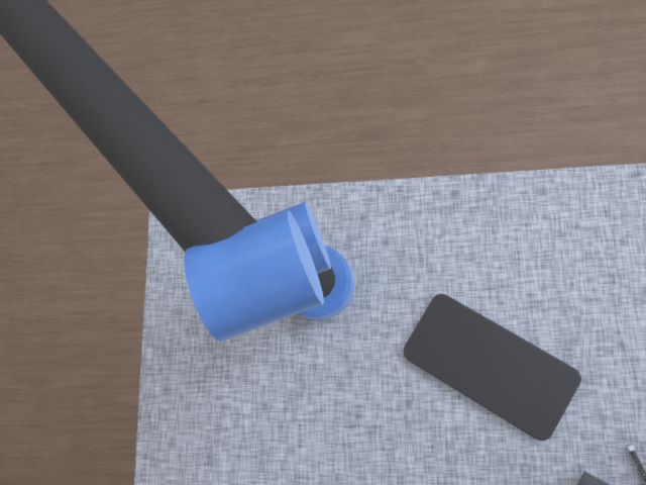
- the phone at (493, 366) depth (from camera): 57.3 centimeters
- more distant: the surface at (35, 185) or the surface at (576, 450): the surface at (35, 185)
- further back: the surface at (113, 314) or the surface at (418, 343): the surface at (113, 314)
